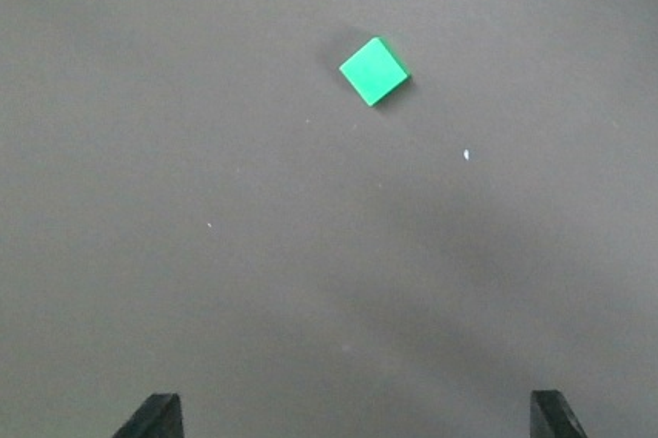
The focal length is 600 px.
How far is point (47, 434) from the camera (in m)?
0.594
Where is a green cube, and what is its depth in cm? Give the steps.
Position in the image: (372, 68)
Edge pixels: (355, 86), (393, 55)
Size in the image = √((393 − 355)² + (86 − 55)²) = 49 px
Real size ≈ 3.6 cm
Depth = focal length × real size ÷ size in the image = 600 × 3.6 ÷ 49 = 44.1 cm
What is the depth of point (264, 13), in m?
0.457
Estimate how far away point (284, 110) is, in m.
0.476
